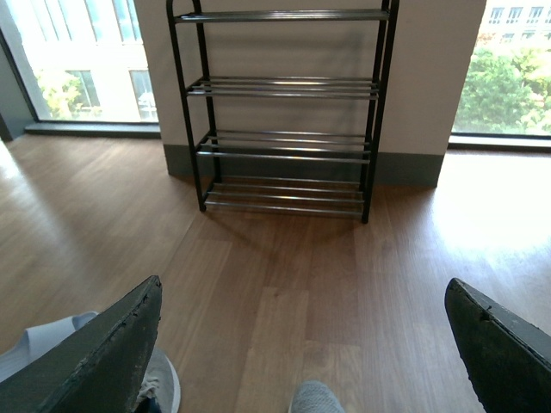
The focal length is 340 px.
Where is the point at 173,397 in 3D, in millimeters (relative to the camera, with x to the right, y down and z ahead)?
(-157, 288, 524)

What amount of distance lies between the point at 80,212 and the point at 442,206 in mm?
1067

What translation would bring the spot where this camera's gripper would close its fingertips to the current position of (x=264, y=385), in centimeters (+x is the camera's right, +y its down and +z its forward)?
(-2.6, 27.5, 47.7)

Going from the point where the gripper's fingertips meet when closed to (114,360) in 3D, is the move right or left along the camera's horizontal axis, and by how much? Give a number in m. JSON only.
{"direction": "left", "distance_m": 0.043}

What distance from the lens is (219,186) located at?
44.47 inches

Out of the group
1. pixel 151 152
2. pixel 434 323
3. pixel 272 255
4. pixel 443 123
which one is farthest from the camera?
pixel 151 152

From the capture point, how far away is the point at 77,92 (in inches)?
63.60

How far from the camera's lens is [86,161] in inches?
49.77

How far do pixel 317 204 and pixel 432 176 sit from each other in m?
0.426

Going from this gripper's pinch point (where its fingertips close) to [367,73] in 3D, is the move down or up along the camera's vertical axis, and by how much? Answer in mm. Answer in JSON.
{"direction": "up", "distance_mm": 417}

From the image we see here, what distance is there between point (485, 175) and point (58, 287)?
1311 mm

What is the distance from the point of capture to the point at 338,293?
0.737m

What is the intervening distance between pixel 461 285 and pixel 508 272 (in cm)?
84.9

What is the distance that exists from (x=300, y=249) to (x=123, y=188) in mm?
626

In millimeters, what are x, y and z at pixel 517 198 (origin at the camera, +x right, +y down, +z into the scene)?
(748, -38, 1049)

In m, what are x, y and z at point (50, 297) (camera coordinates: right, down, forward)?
(-0.490, 0.189, 0.738)

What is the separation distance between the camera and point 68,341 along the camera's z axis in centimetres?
7.0

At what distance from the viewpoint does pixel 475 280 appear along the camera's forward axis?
0.760 metres

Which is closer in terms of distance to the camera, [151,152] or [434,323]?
[434,323]

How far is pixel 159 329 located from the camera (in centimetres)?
66.8

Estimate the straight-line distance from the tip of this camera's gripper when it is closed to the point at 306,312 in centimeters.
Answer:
62.7

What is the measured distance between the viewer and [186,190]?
1.092 meters

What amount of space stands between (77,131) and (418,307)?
5.011ft

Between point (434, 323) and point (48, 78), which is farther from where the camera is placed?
point (48, 78)

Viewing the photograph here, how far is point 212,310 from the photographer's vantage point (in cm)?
70.6

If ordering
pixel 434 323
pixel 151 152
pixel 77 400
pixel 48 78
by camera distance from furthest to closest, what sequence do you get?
pixel 48 78 > pixel 151 152 > pixel 434 323 > pixel 77 400

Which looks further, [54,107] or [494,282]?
[54,107]
